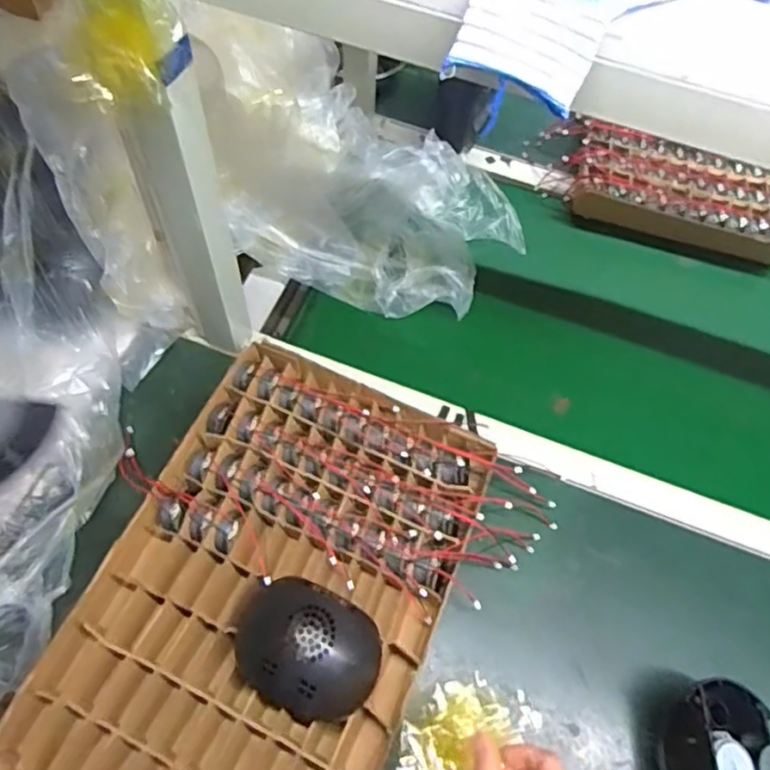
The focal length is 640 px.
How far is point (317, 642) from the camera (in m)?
0.516
